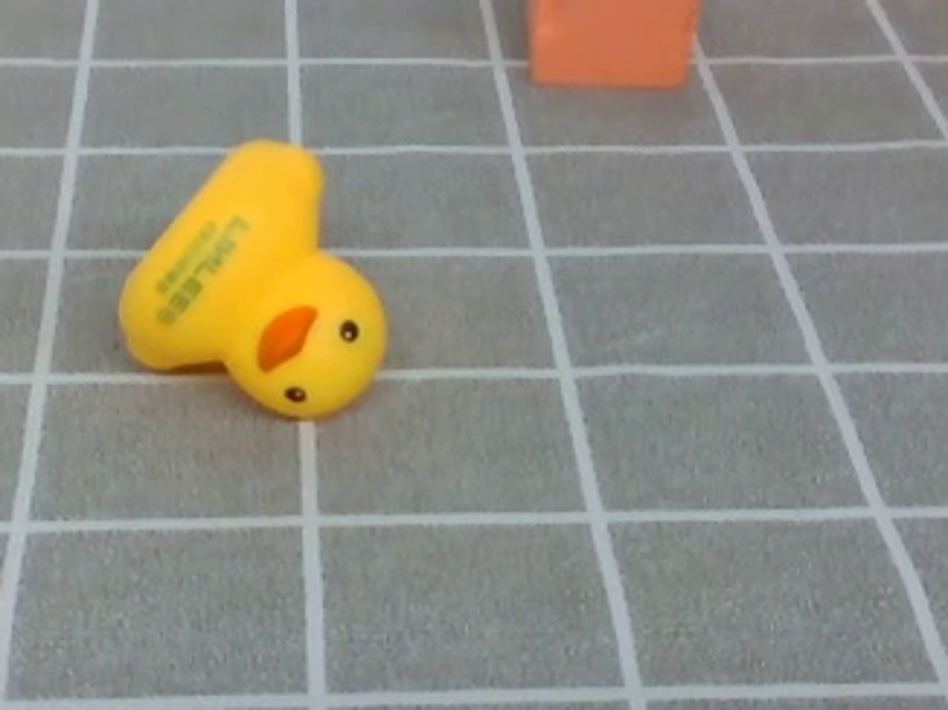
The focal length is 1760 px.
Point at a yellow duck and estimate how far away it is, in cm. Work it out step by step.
Location: (239, 289)
Opposite edges: (178, 219), (371, 378)
Size in the image = √((371 - 178)² + (378 - 219)²) = 250 px
Actual size ≈ 4.4 cm
Distance from the camera = focal length · actual size / size in the image = 1760 · 4.4 / 250 = 31.0 cm
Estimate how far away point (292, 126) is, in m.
0.397
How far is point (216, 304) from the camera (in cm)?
30.8
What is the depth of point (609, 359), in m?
0.336
